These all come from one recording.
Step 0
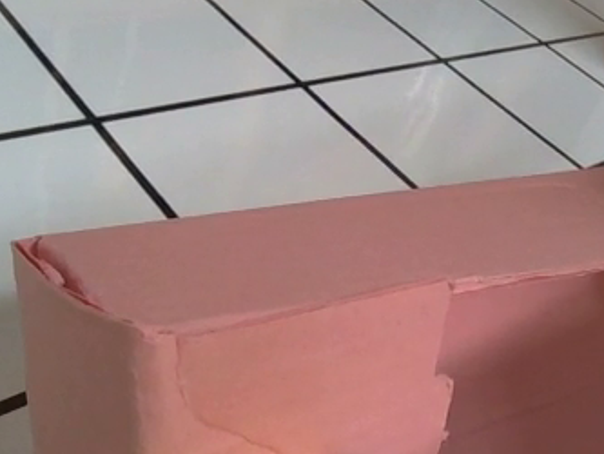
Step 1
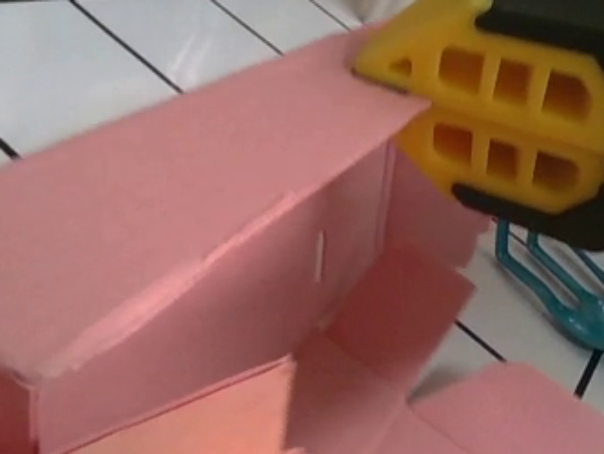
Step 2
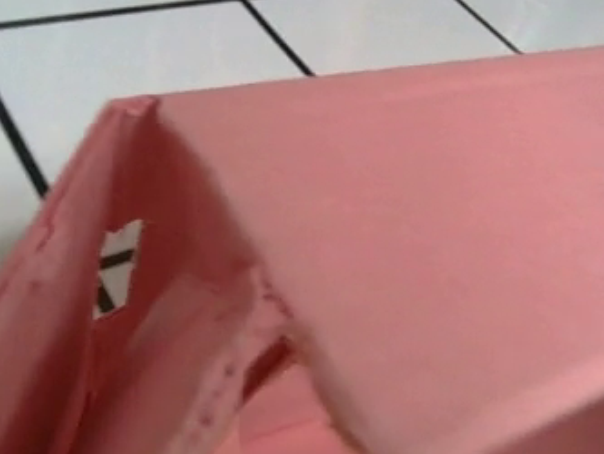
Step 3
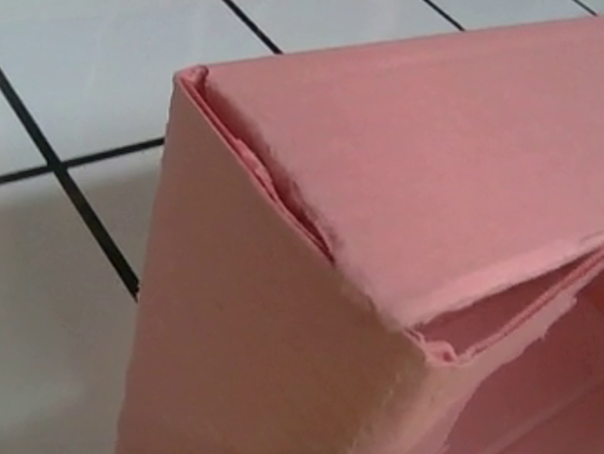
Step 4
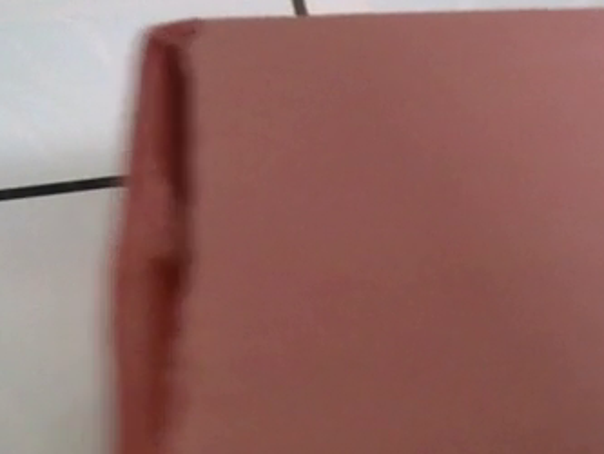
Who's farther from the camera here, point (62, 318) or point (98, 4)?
point (98, 4)
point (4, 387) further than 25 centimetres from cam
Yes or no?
no
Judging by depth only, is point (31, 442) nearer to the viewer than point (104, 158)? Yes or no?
yes
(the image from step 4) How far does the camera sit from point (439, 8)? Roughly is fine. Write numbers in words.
twenty-two centimetres
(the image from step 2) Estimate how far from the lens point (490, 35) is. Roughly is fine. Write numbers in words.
thirty centimetres
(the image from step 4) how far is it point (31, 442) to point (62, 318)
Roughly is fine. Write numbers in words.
three centimetres
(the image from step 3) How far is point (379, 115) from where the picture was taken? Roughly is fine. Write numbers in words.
nine centimetres
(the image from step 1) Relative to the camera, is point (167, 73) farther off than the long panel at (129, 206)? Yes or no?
yes
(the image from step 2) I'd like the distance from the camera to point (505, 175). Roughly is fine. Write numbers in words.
seven centimetres
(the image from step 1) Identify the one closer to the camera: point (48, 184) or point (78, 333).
point (78, 333)
